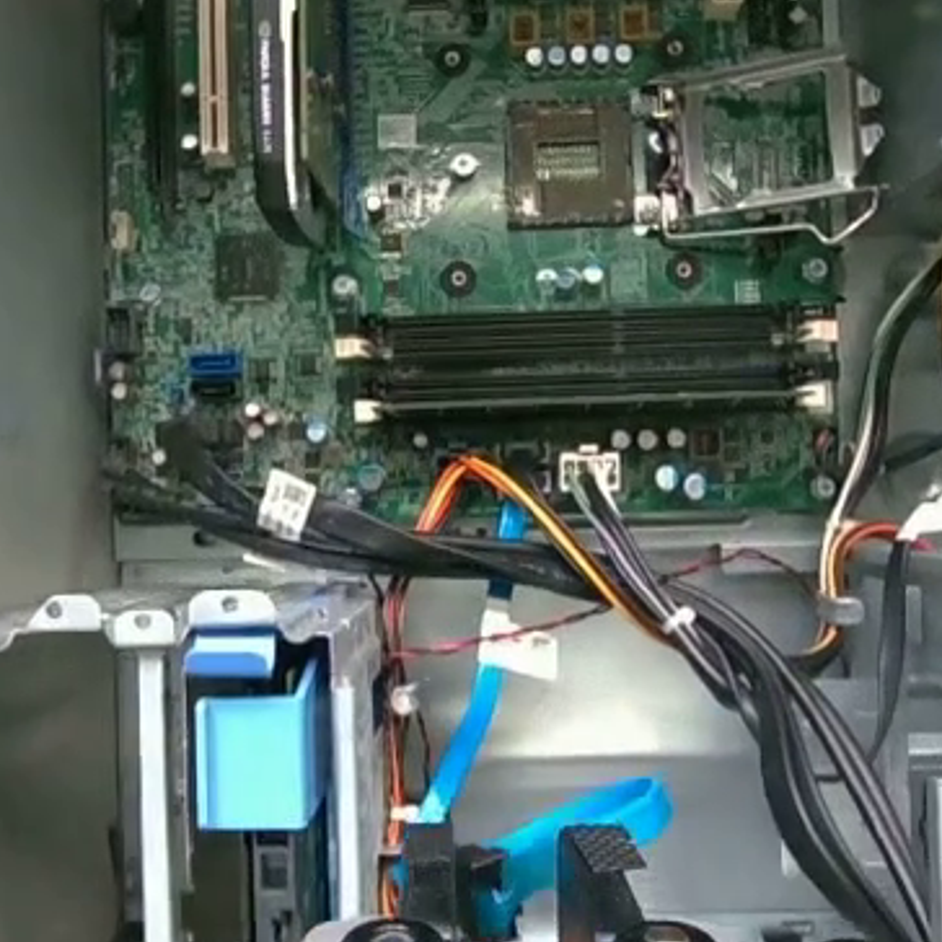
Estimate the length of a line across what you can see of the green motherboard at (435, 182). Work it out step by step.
Physical span ~ 23.4 cm
Edges: (109, 182), (806, 182)
Apparent span = 806 - 109 = 697 px
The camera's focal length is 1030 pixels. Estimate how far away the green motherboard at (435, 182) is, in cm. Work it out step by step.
Distance from the camera = focal length * physical span / apparent span = 1030 * 23.4 / 697 = 34.6 cm
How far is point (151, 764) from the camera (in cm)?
20.8
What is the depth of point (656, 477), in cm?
33.2
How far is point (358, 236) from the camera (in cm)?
34.6
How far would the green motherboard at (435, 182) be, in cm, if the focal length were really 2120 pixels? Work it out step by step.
Distance from the camera = focal length * physical span / apparent span = 2120 * 23.4 / 697 = 71.2 cm
